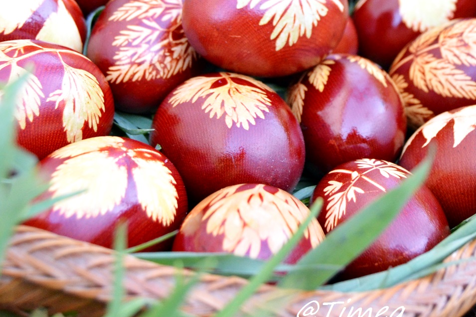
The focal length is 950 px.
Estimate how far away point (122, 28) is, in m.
0.345
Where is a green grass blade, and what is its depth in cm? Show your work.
Position in the image: (355, 234)
Edge pixels: (291, 288), (432, 158)
Size in pixels = sqrt((432 - 291)**2 + (288 - 158)**2) = 192 px
True size ~ 5.1 cm
Distance from the camera = focal length * true size / size in pixels = 950 * 5.1 / 192 = 25.2 cm
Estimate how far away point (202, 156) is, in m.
0.313
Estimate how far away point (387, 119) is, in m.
0.340
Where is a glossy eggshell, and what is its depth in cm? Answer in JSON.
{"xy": [42, 95], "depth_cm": 30.5}
